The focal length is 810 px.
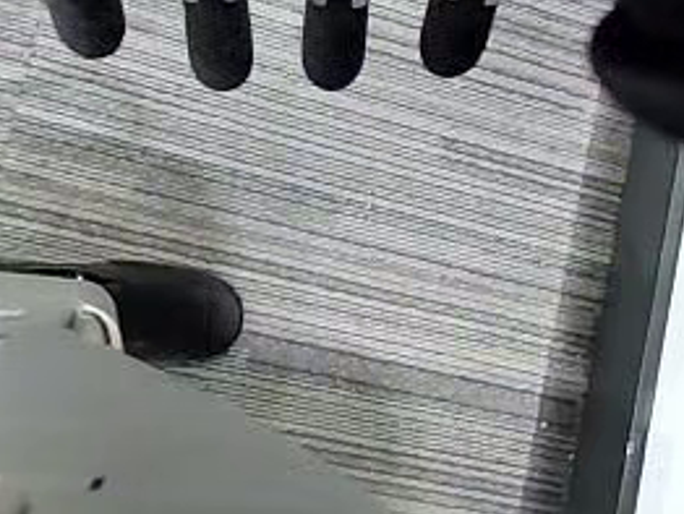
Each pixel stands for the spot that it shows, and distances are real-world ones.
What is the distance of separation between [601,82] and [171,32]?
0.48 metres

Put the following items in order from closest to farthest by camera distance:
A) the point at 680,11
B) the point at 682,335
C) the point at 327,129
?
1. the point at 680,11
2. the point at 682,335
3. the point at 327,129

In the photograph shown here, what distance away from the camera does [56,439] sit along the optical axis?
10.4 centimetres

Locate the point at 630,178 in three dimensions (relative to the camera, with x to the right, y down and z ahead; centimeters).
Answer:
(20.3, -5.6, 58.5)

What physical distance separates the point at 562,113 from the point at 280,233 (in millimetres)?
220

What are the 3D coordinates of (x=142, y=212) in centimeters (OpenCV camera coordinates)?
(-12.6, -2.8, 50.9)

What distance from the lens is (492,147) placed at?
22.38 inches

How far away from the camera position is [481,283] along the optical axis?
1.860ft

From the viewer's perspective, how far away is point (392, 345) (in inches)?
21.69

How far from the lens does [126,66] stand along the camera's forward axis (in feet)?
1.66

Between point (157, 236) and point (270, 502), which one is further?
point (157, 236)

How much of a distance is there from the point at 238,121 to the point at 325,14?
35.1cm

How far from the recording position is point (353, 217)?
543 millimetres

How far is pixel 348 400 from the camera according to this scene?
0.54m

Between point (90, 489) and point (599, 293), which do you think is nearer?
point (90, 489)

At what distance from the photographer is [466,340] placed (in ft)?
1.85

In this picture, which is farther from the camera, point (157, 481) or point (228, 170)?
point (228, 170)

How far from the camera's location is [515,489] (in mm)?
573

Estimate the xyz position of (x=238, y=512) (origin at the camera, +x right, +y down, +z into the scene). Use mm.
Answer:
(-10, 25, 81)

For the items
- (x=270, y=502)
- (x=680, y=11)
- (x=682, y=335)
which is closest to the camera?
(x=680, y=11)

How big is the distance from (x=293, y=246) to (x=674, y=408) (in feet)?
0.80

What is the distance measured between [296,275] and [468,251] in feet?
0.40
